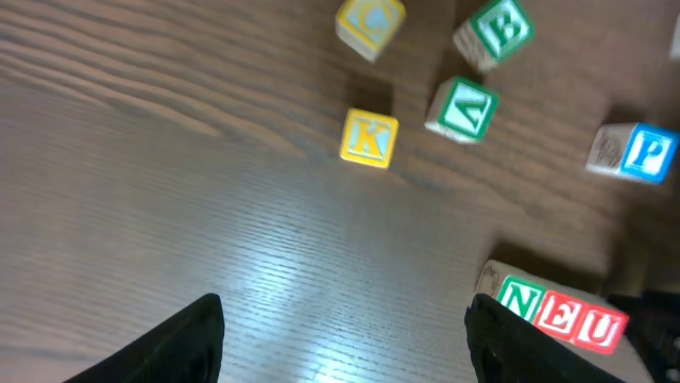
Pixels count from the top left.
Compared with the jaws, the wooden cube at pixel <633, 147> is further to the right in the image.
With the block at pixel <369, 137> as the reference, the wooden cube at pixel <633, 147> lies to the right in the picture.
